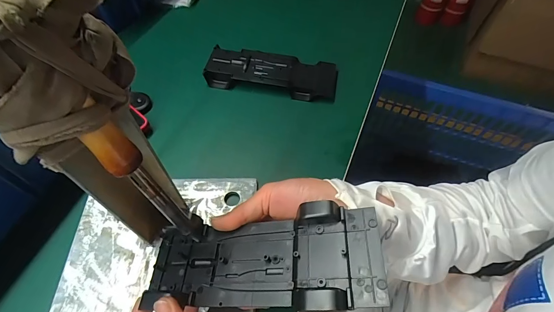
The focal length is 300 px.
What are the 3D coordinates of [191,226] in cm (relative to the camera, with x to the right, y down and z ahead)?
(-7.2, 5.9, 25.2)

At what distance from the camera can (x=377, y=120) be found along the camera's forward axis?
3.550 feet

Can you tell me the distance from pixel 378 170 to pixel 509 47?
2.671 feet

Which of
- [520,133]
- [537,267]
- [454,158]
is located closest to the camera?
[537,267]

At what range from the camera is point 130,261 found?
12.26 inches

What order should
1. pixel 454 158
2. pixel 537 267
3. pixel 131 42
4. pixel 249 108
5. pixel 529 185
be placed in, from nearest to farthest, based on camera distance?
pixel 537 267 → pixel 529 185 → pixel 249 108 → pixel 131 42 → pixel 454 158

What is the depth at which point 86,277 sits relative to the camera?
0.304m

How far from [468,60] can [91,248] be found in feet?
5.333

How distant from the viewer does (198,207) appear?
345 mm

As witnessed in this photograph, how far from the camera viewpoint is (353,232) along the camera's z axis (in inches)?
8.97

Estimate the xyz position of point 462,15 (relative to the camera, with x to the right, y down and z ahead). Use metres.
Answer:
(1.117, -0.841, 1.800)

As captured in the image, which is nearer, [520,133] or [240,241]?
[240,241]

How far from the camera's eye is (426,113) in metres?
1.002

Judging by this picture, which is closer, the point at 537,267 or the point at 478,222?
the point at 537,267

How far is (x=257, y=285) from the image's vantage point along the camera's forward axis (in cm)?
23.2

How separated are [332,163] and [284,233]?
166mm

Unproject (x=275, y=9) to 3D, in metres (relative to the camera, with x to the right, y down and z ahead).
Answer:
(-0.004, -0.325, 0.666)

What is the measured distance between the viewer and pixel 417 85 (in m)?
0.916

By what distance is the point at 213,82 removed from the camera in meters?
0.458

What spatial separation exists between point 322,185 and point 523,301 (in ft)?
0.560

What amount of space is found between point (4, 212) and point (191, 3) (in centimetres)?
44.8

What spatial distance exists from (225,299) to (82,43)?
195 millimetres

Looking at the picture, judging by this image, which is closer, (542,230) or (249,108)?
(542,230)
